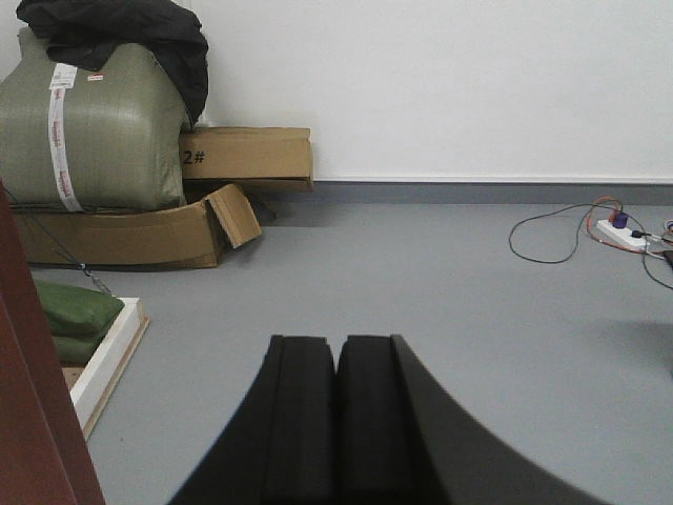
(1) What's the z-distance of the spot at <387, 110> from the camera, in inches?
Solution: Estimated at 84.5 inches.
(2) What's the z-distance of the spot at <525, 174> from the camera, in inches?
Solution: Estimated at 89.2 inches.
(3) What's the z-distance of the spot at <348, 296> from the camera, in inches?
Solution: Estimated at 67.8 inches.
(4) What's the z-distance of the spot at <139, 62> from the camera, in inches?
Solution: Estimated at 69.6 inches.
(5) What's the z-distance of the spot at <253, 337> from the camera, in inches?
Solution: Estimated at 60.7 inches.
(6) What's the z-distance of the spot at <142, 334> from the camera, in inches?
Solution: Estimated at 61.1 inches.
